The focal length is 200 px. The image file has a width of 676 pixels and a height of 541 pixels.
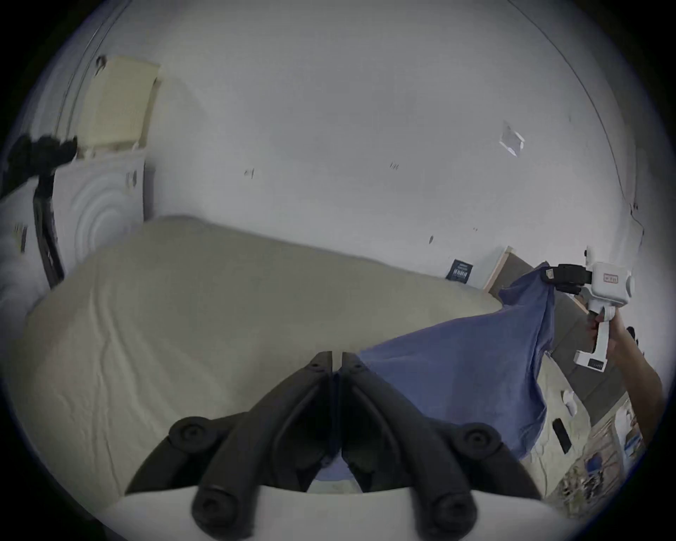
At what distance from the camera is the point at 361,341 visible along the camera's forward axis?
477 mm

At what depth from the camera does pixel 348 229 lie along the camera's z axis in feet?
3.18

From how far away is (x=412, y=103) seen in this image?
679 millimetres

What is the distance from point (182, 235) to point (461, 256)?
1.47 m

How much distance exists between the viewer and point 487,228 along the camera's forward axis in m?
1.00

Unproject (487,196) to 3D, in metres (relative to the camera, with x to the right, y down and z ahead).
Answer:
(0.869, -0.440, 0.902)

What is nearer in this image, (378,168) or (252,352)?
(252,352)

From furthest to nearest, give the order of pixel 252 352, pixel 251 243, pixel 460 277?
pixel 460 277, pixel 251 243, pixel 252 352

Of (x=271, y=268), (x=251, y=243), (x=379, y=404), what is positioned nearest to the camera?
(x=379, y=404)

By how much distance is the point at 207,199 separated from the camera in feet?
2.75

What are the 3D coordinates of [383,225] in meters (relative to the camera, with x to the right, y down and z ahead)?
(0.225, -0.231, 0.967)

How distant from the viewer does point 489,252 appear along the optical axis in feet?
3.54

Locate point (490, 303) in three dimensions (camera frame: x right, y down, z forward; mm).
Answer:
(894, 189, 944)

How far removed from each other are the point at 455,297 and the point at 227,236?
3.638 ft

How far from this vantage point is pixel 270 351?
0.38 m

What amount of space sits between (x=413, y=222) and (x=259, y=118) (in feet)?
2.99

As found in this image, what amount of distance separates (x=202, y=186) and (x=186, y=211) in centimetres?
18.3

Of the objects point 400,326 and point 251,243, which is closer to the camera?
point 400,326

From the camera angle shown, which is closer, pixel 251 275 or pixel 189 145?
pixel 251 275

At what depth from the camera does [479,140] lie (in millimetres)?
748

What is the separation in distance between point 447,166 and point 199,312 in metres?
1.17

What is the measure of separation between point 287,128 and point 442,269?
3.722ft

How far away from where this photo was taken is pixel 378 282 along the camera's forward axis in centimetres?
80.0
